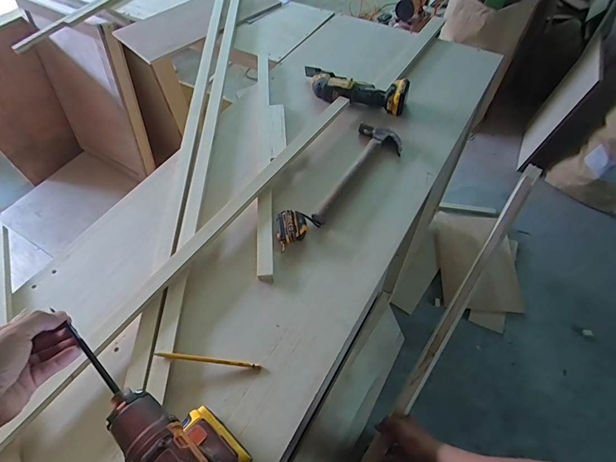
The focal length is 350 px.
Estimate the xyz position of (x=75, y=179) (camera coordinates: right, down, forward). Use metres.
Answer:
(-1.310, -0.292, 2.000)

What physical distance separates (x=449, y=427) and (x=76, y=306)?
4.237 ft

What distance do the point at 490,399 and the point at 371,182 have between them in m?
1.106

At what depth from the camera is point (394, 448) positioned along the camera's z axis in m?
0.643

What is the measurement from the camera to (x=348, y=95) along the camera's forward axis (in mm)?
950

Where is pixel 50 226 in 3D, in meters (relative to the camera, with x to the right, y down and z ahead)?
(-1.272, -0.021, 1.749)

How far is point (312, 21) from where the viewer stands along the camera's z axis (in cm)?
122.5

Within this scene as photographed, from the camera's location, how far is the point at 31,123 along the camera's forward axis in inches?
72.15

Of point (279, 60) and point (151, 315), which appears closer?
point (151, 315)

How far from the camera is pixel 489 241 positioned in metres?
0.755

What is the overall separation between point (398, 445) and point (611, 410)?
1.304 m

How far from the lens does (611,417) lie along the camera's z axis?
4.428ft

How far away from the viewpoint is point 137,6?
132.1 cm

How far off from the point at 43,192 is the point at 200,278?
1.779 m

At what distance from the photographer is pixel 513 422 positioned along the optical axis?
1.330 meters

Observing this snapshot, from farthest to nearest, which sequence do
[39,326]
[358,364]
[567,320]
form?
[567,320]
[358,364]
[39,326]

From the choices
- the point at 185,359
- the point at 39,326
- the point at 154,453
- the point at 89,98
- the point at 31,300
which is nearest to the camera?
the point at 154,453

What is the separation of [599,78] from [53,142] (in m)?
2.660

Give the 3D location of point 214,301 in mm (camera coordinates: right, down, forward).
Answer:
(-175, 132, 666)

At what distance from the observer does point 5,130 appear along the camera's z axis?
5.788 ft

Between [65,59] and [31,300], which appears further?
[65,59]

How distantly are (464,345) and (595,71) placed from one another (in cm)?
119.3
